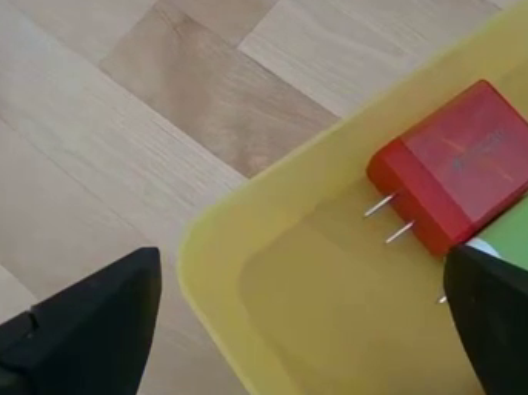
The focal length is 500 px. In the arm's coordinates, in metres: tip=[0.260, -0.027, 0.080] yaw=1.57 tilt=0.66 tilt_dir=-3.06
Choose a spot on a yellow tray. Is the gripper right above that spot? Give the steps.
Yellow tray: at (280, 271)
Spot straight below the gripper: (306, 302)
Offset right in the picture ≈ -0.010 m
Offset up in the picture ≈ 0.013 m
Picture right, in the arm's axes = (cos(yaw), sin(yaw)) = (cos(1.57), sin(1.57)) = (0.001, 1.000)
Picture up, in the arm's axes = (-sin(yaw), cos(yaw)) = (-1.000, 0.001)
Move = offset right · picture right + offset up · picture up = -0.010 · (0.001, 1.000) + 0.013 · (-1.000, 0.001) = (-0.013, -0.010) m
Goal = tip + move = (0.260, -0.027) + (-0.013, -0.010) = (0.247, -0.037) m
Distance to move = √((-0.013)² + (-0.010)²) = 0.016 m
Lined up (within 0.02 m)? 0.016 < 0.02, so yes
